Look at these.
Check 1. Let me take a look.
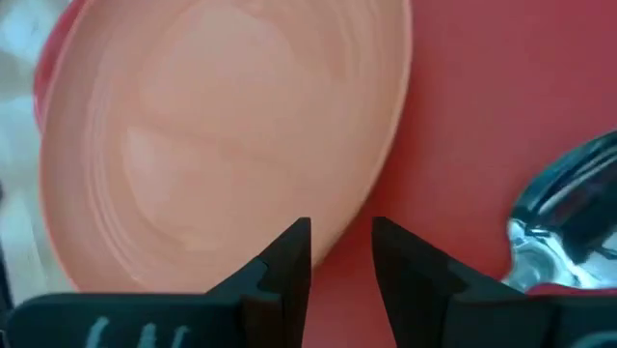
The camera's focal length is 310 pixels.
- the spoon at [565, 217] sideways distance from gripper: Right: 3.1 inches.
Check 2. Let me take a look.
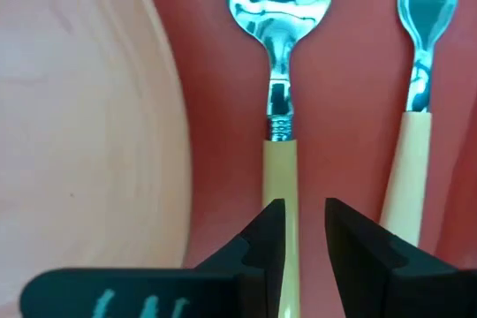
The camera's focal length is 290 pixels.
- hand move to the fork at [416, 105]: Right: 1.8 inches; up: 1.4 inches; forward: 0.9 inches.
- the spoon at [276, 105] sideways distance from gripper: Left: 0.4 inches.
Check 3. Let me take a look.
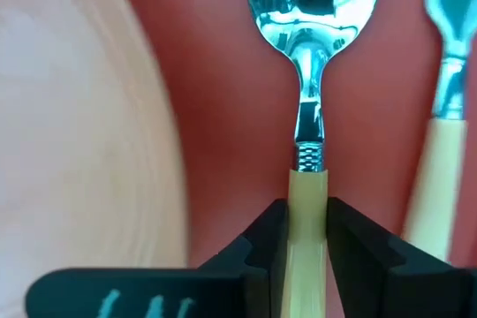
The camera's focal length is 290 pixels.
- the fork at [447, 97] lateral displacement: Right: 1.9 inches.
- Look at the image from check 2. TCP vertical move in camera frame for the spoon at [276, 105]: Up.
